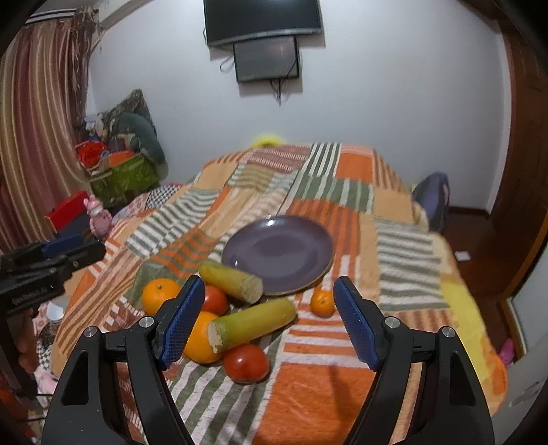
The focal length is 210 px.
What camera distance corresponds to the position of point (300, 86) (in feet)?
3.661

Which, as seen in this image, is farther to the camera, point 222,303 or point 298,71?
point 298,71

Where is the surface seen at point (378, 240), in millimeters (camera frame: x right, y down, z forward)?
(208, 25, 361)

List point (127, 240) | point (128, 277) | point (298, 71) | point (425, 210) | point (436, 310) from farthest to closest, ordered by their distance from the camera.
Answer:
point (425, 210) > point (298, 71) > point (127, 240) > point (128, 277) > point (436, 310)

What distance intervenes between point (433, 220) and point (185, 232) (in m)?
1.441

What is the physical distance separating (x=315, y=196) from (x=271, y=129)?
99.8cm

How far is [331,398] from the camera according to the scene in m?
0.157

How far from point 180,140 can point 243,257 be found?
145.3 cm

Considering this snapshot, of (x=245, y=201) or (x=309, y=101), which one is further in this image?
(x=309, y=101)

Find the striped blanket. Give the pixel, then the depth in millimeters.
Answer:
(404, 253), 331 millimeters

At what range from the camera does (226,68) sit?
3.613 ft

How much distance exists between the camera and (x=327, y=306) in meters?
0.251

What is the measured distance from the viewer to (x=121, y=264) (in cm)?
37.3

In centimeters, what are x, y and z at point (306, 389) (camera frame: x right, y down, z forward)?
(4.0, 16.9, 17.0)

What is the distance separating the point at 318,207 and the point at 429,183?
121.3 cm

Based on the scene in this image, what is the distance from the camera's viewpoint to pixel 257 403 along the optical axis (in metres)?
0.158

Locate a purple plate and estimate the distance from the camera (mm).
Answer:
(279, 253), 369 mm

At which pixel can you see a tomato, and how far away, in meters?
[246, 363], 0.180 meters

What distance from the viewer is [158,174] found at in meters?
1.658

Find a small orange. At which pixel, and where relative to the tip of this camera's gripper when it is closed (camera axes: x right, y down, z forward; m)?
[322,302], offset (0.069, 0.060, 0.125)

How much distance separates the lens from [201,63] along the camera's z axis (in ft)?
3.569
